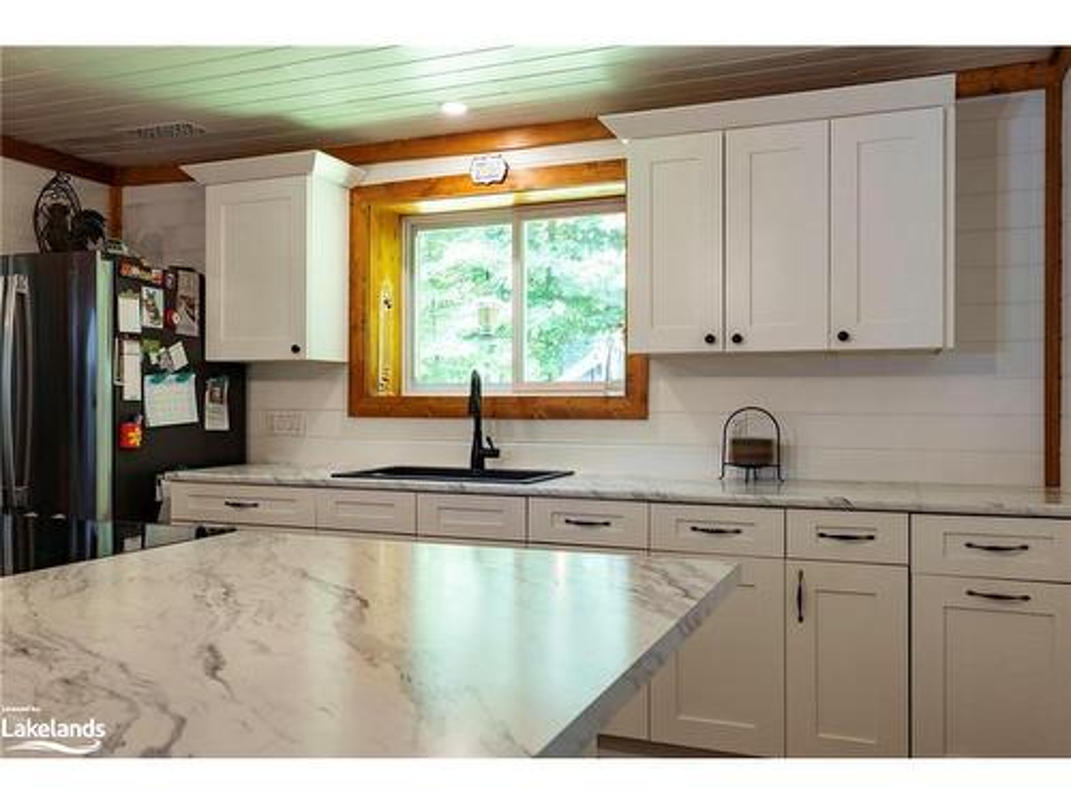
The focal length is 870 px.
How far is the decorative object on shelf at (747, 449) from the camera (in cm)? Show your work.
Edge pixels: (751, 405), (751, 481)
Real size ≈ 26.0 cm
Apparent size = 481 - 405 = 76 px
Depth = focal length * real size / apparent size = 870 * 26.0 / 76 = 297.6 cm
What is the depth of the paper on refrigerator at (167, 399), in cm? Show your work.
Edge pixels: (143, 401), (198, 401)
Real size ≈ 22.1 cm
Apparent size = 198 - 143 = 55 px
Depth = focal length * real size / apparent size = 870 * 22.1 / 55 = 349.6 cm
